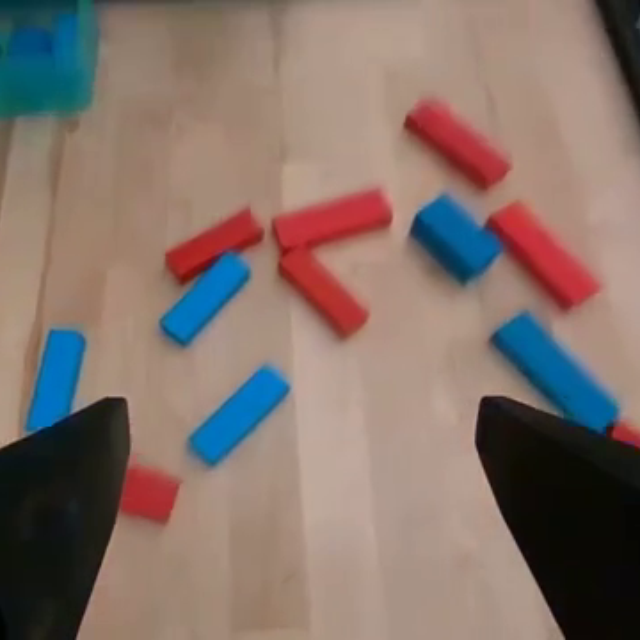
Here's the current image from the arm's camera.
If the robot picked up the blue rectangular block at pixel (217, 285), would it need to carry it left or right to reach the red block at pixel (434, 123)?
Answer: Right
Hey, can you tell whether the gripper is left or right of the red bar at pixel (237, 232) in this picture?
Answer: Right
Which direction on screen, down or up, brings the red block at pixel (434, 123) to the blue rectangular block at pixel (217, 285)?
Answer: Down
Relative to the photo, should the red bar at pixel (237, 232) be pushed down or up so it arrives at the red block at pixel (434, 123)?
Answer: Up
